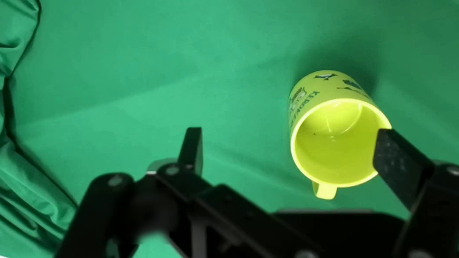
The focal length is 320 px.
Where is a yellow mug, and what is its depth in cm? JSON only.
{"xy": [336, 118], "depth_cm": 36.3}
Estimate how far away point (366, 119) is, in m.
0.342
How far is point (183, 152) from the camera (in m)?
0.130
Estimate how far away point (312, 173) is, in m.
0.298
